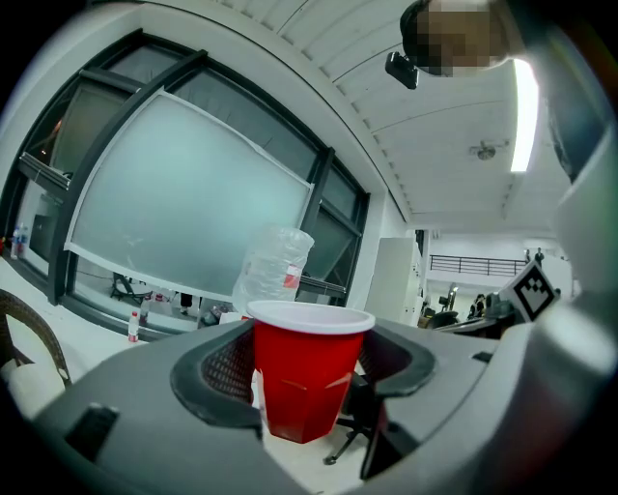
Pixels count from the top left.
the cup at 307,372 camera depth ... 68 mm
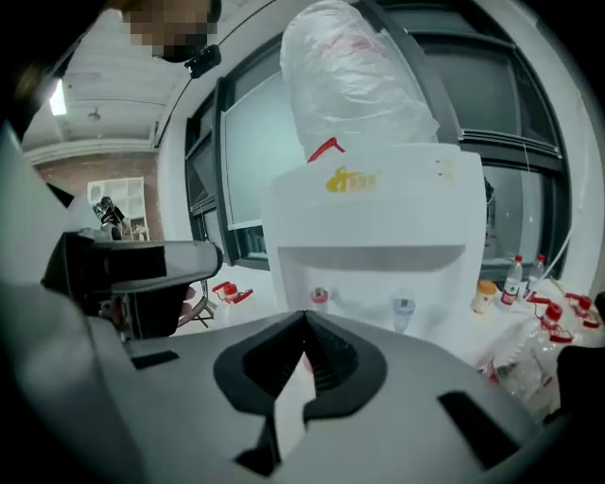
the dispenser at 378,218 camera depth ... 142 mm
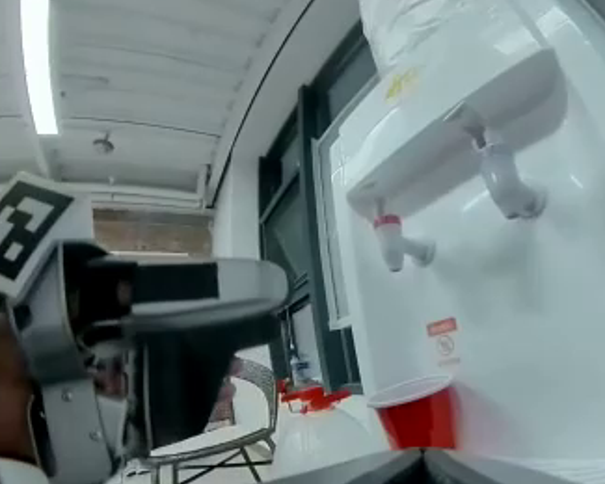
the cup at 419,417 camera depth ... 176 mm
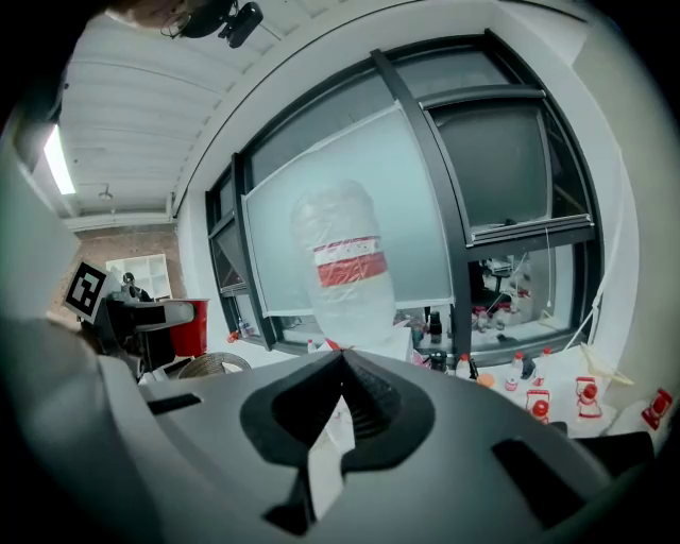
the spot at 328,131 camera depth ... 1007 mm
